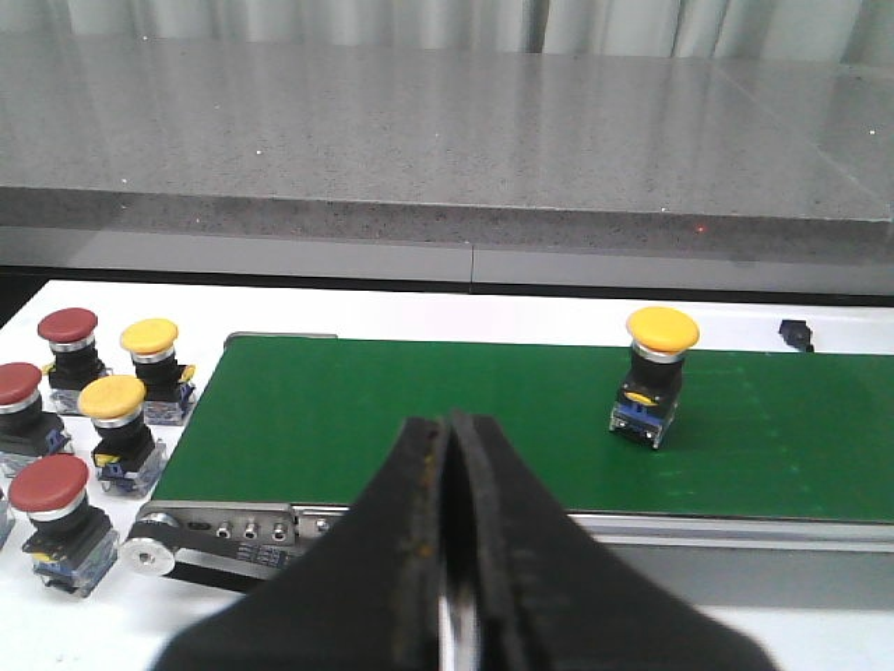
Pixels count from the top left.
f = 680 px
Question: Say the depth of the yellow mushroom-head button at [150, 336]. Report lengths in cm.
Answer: 47.7 cm.

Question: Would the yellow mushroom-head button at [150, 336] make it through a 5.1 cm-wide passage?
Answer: Yep.

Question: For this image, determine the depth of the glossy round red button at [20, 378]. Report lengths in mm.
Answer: 432 mm.

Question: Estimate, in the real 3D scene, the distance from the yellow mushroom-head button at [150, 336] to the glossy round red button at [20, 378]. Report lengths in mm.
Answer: 80 mm.

